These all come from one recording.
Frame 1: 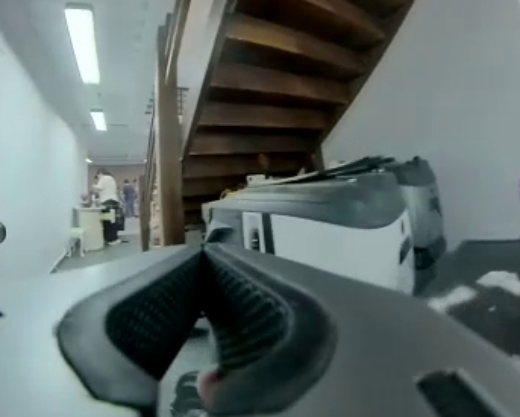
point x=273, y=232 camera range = 0.65 m
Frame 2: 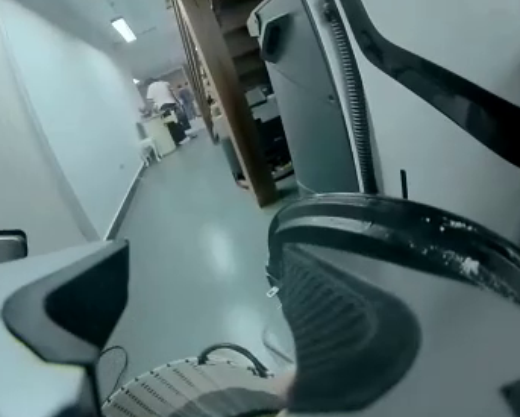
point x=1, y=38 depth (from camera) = 0.61 m
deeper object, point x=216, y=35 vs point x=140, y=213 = point x=140, y=213
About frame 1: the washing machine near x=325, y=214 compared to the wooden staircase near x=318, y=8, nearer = the washing machine
